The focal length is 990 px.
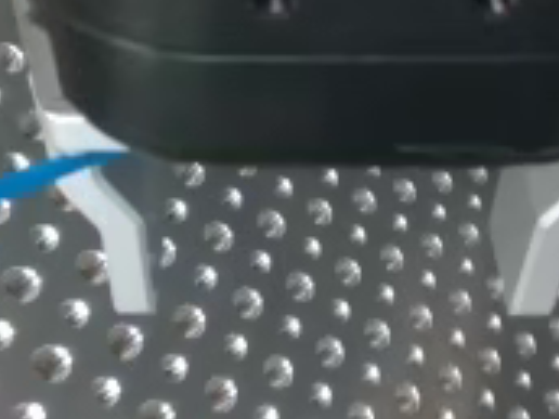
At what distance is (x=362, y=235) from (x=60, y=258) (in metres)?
0.101

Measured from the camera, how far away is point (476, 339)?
1.015 feet

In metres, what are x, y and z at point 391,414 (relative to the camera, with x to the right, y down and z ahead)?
(0.031, 0.057, 0.276)

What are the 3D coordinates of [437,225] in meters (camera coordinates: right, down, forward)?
(0.051, 0.005, 0.322)

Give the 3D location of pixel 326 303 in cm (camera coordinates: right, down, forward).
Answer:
(1.3, 2.7, 28.0)

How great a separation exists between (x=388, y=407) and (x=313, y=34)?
210mm

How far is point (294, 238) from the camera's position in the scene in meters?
0.285

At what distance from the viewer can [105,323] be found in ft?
0.775

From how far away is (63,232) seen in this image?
241mm

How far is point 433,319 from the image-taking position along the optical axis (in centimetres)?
30.2

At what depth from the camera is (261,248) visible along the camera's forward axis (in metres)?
0.276

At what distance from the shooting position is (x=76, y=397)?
223mm

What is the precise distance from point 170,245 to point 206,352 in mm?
30

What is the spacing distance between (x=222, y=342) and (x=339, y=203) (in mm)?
68

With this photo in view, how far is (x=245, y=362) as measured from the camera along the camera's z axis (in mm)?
255

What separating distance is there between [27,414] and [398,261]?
0.438 ft

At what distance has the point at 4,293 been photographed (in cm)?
22.5

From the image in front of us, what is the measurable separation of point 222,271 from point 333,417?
4.9 centimetres
